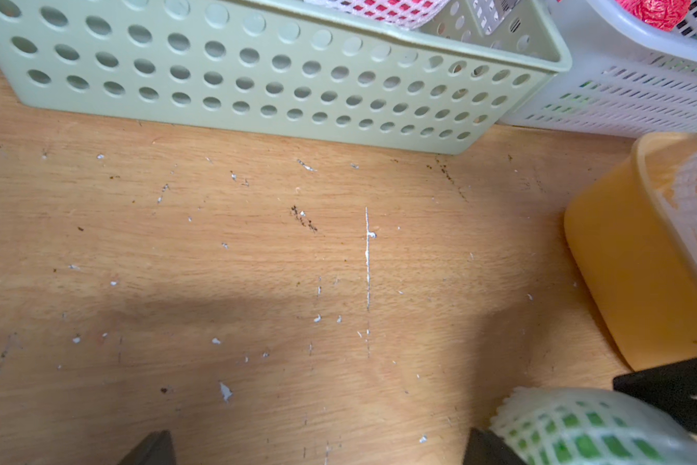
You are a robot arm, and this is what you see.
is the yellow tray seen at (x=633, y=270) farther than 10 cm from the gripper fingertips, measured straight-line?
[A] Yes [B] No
A
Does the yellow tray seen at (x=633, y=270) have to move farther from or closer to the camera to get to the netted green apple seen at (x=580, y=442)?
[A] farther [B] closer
B
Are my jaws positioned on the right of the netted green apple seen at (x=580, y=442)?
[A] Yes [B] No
B
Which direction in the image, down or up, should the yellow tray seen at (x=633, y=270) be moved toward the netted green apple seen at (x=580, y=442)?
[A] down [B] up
A
